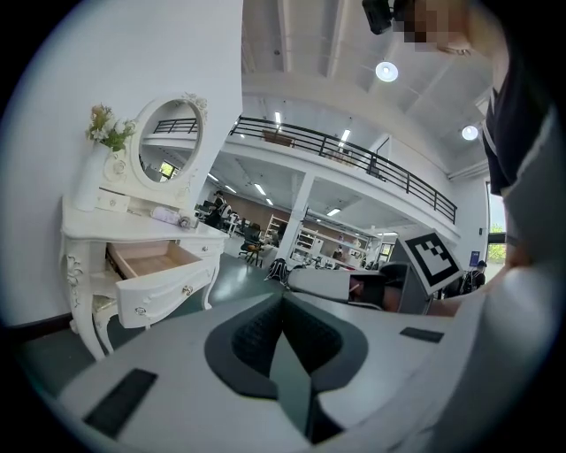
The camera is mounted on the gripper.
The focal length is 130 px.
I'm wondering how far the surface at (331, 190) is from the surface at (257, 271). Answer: around 2.87 m
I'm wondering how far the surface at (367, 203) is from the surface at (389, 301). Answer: around 4.00 m
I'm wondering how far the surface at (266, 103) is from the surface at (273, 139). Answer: around 1.95 m
